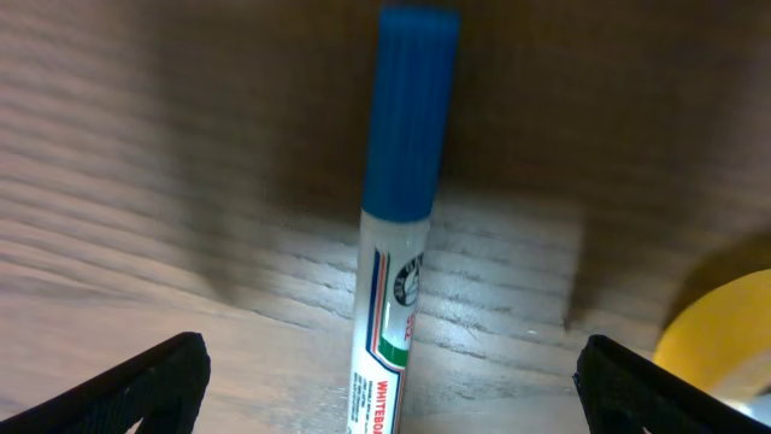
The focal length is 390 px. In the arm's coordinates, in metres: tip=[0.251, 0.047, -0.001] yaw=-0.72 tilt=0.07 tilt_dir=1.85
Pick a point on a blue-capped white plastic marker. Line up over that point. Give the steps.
Blue-capped white plastic marker: pixel (418, 29)
Where the gripper would land: (384, 355)
Offset right in the image ≈ 0.006 m
Offset up in the image ≈ 0.072 m
Image right, in the arm's axes = (cos(yaw), sin(yaw)) = (cos(-0.72), sin(-0.72)) = (0.752, -0.659)
Image up, in the arm's axes = (-sin(yaw), cos(yaw)) = (0.659, 0.752)
Move = offset right × image right + offset up × image up = 0.006 × (0.752, -0.659) + 0.072 × (0.659, 0.752) = (0.052, 0.050) m
New position = tip + move = (0.251, 0.047) + (0.052, 0.050) = (0.303, 0.097) m
Distance to move = √(0.052² + 0.050²) = 0.072 m
Already lined up (within 0.02 m)? 0.072 ≥ 0.02, so no
